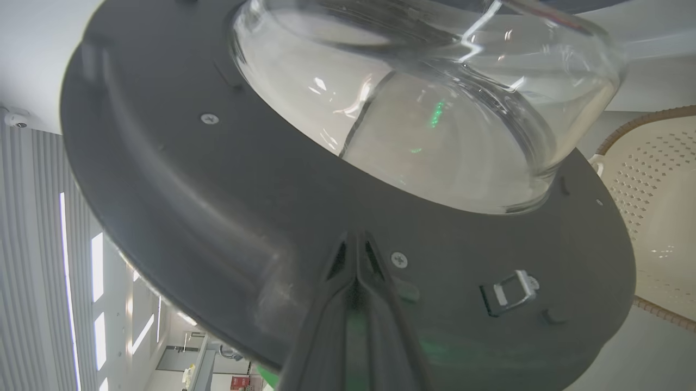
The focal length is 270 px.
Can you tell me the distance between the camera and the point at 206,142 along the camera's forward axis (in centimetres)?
11.4

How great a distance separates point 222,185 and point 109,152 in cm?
4.8

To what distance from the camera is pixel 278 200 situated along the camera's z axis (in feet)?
0.365

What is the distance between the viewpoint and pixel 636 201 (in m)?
0.371

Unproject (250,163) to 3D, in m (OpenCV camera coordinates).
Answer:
(-0.042, -0.014, 0.116)

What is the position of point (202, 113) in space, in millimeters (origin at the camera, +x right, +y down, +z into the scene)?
(-66, -38, 122)

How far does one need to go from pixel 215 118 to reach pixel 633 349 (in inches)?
23.86

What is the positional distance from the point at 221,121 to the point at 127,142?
38 mm

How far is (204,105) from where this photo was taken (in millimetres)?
125

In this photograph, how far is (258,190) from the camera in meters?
0.110

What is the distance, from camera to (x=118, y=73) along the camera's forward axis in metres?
0.121

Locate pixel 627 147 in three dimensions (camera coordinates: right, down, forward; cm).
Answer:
(38.5, -6.4, 34.7)

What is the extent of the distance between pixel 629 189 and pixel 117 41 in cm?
58.0

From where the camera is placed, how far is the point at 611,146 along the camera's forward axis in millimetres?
351

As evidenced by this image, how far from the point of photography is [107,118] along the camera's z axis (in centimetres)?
11.3

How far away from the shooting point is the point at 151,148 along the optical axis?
106mm
